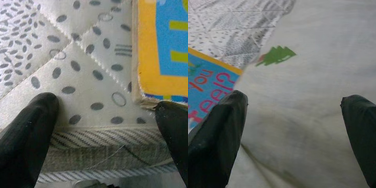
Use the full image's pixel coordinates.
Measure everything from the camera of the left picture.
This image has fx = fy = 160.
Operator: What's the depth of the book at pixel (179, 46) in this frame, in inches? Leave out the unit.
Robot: 4.4
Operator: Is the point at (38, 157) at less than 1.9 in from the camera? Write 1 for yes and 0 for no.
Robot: 0
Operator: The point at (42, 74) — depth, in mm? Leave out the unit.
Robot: 111
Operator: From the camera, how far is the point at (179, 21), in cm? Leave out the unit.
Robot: 11.8
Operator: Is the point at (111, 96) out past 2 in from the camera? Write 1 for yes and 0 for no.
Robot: 1
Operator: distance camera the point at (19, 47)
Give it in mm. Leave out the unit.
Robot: 119
